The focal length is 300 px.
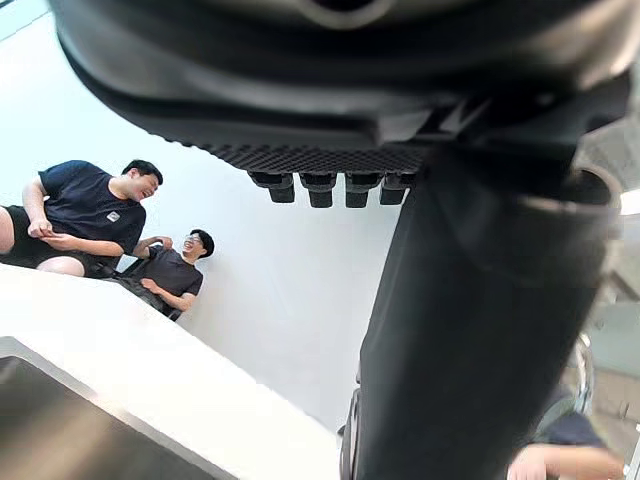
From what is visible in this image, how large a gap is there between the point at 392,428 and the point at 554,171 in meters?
0.06

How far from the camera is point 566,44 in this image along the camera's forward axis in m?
0.04

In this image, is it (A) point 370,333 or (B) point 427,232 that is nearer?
(B) point 427,232

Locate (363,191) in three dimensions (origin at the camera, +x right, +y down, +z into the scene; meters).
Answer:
(0.012, -0.024, 0.114)

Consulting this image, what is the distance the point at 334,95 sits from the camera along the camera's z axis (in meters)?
0.05

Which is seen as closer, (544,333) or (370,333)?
(544,333)

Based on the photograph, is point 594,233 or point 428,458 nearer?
point 594,233

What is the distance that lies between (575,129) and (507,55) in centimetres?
1.6

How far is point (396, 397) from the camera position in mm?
63

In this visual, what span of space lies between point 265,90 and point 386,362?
5.5 centimetres

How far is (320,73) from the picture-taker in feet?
0.14

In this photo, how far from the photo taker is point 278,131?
0.169 feet

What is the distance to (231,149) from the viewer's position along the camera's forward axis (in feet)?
0.21

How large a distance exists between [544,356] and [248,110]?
0.06 m

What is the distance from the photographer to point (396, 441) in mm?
68

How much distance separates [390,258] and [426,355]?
0.02 meters

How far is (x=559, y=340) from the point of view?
0.05m

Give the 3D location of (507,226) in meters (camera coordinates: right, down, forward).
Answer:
(0.026, -0.004, 0.045)

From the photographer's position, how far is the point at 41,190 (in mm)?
1547

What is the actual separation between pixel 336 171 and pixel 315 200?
49 millimetres

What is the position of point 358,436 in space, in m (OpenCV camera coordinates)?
(0.007, 0.050, 0.083)
